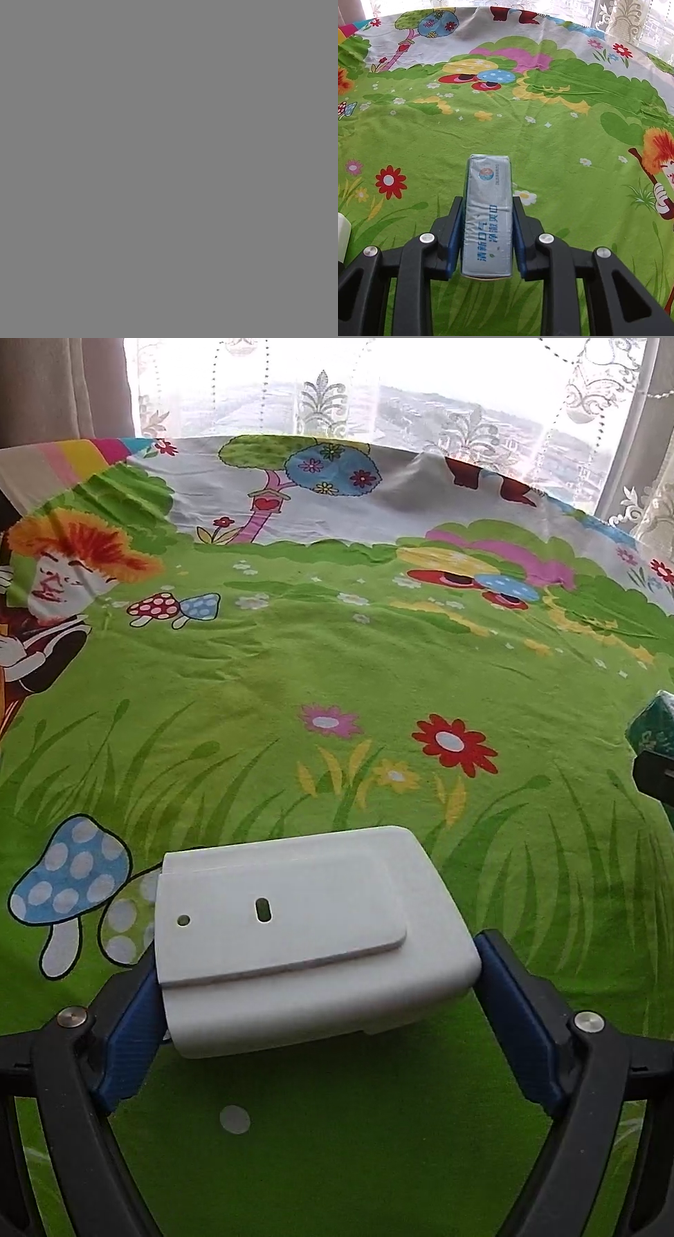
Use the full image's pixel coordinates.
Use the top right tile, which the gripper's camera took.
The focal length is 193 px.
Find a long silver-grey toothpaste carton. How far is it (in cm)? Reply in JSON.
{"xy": [489, 207], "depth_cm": 9.8}
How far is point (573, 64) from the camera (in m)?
0.275
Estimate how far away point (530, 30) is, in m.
0.313
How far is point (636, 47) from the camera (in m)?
0.271
